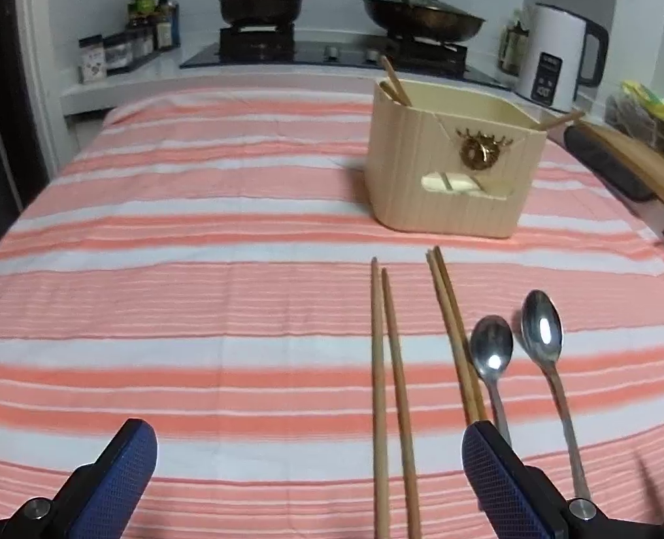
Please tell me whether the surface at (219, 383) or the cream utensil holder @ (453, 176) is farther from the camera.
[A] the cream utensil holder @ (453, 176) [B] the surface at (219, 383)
[A] the cream utensil holder @ (453, 176)
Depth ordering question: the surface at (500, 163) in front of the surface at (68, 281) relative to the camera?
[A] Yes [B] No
[B] No
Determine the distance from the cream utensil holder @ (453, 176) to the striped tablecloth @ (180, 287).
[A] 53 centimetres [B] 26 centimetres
[B] 26 centimetres
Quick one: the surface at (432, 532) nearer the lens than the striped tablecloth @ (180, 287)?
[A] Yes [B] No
[A] Yes
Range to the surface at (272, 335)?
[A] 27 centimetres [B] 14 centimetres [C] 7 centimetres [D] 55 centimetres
[A] 27 centimetres
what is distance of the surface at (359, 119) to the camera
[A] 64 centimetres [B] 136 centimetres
[A] 64 centimetres
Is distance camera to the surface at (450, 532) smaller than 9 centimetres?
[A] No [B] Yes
[A] No
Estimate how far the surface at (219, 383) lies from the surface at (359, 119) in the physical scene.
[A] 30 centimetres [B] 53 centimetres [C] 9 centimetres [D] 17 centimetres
[B] 53 centimetres
